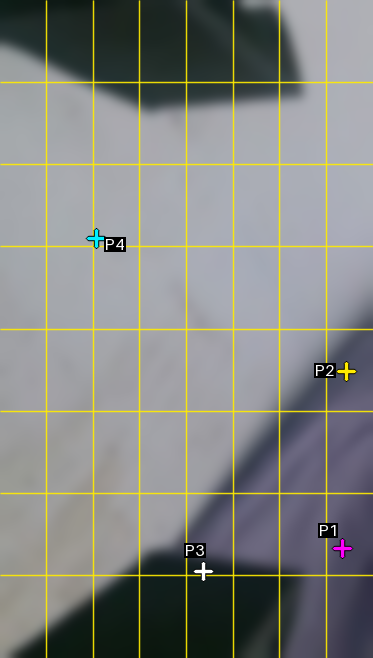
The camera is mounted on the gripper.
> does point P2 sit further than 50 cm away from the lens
no
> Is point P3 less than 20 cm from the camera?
yes
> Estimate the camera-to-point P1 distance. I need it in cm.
About 35.6 cm.
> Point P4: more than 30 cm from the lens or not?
no
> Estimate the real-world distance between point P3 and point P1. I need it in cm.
Just about 26.9 cm.
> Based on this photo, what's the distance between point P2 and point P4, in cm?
Roughly 16.3 cm in a straight line.
